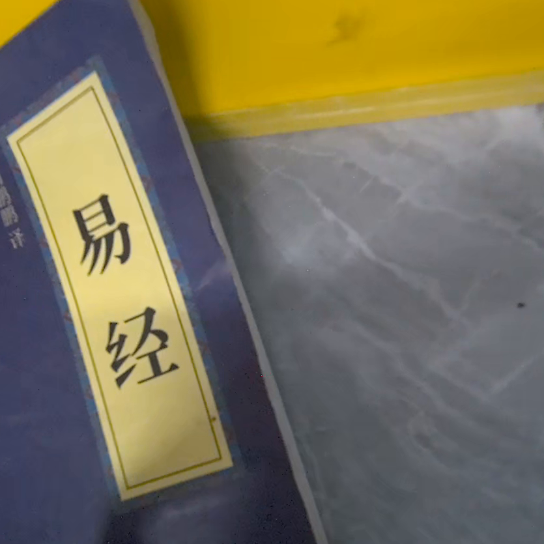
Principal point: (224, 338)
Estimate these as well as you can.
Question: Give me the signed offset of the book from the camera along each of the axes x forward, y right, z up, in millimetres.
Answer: [111, -40, -19]

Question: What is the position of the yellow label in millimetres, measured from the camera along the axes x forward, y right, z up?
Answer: [105, -26, 21]

